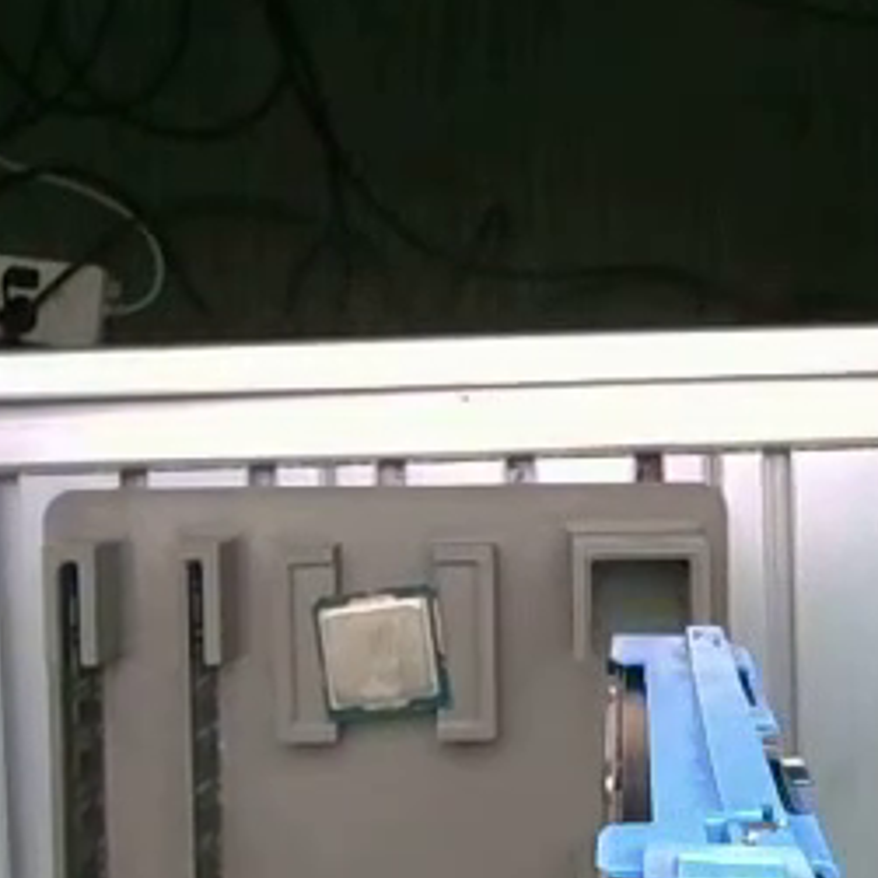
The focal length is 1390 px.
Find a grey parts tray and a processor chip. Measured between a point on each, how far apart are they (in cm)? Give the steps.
Grey parts tray: at (208, 816), depth ≈ 41.2 cm
Processor chip: at (383, 652), depth ≈ 41.1 cm
Difference across the image ≈ 7.2 cm
Depth difference = 41.2 − 41.1 = 0.1 cm
Distance = √(difference across the image² + depth difference²) = √(7.2² + 0.1²) = 7.2 cm
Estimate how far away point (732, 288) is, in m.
1.278
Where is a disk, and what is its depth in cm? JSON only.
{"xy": [701, 799], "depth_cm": 16.9}
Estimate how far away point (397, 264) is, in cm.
126.9
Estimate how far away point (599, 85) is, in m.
1.271
